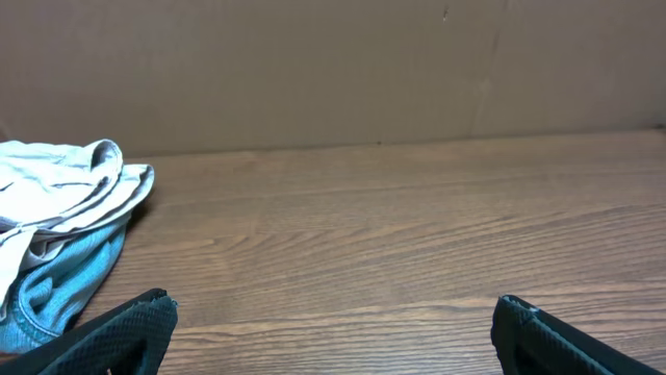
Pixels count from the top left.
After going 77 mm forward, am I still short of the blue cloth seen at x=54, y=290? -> Yes.
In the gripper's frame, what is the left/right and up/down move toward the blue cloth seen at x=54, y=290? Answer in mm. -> left 234, down 127
